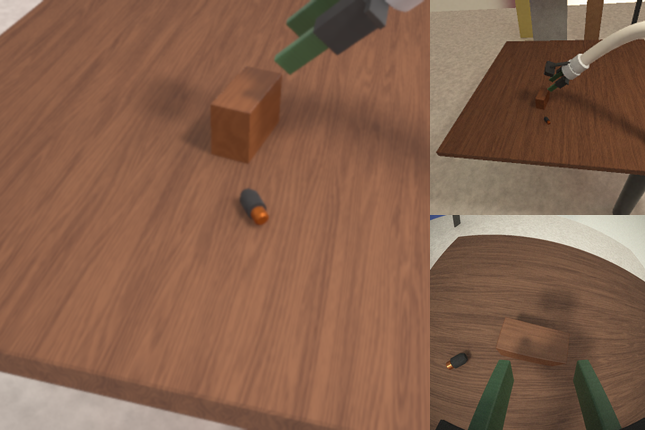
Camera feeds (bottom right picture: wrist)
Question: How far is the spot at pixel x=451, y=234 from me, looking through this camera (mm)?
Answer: ~1438 millimetres

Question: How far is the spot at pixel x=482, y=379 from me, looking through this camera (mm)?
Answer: ~161 millimetres

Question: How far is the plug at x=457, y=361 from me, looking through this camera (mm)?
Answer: ~147 millimetres

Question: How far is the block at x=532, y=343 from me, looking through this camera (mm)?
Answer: ~140 millimetres

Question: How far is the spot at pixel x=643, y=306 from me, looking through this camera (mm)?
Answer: ~347 millimetres

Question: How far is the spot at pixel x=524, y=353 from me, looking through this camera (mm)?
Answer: ~134 millimetres

